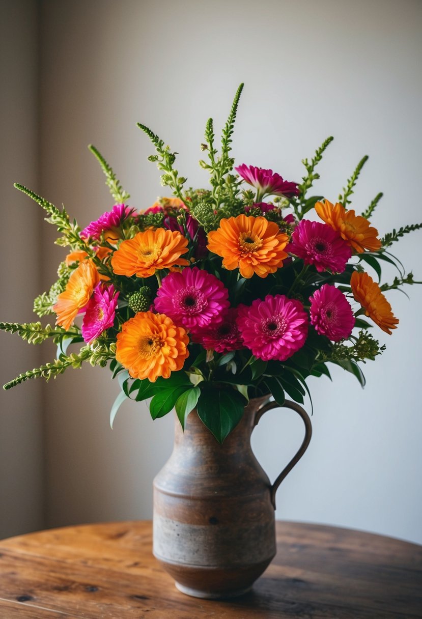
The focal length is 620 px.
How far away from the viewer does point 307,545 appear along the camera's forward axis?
121 cm

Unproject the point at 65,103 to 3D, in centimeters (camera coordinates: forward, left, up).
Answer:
(194, 46, 65)

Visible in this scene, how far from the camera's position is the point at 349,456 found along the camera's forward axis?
1759mm

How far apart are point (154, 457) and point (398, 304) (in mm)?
863

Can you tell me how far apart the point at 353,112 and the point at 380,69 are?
131mm

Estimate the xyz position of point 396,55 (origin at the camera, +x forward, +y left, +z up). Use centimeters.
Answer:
(167, -50, 69)

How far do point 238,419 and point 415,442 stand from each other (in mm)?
1032

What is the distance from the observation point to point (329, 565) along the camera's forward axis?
1113 millimetres

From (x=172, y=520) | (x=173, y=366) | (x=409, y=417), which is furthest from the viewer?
(x=409, y=417)

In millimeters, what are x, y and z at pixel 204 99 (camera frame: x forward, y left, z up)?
(1838, 18, 627)

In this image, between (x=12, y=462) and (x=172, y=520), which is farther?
(x=12, y=462)

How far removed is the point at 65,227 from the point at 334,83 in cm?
115

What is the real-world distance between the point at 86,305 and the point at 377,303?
0.40 meters

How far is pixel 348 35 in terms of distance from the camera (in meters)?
1.71

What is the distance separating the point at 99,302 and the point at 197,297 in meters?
0.14

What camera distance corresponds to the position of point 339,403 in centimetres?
176

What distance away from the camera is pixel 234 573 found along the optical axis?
90 cm

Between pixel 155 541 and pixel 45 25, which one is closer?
pixel 155 541

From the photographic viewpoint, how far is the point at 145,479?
6.30 feet

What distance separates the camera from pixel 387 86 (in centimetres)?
169

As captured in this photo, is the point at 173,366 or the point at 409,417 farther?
the point at 409,417

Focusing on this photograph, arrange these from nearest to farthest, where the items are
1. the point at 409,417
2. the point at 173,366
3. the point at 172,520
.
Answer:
the point at 173,366 → the point at 172,520 → the point at 409,417

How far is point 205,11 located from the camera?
1.82m
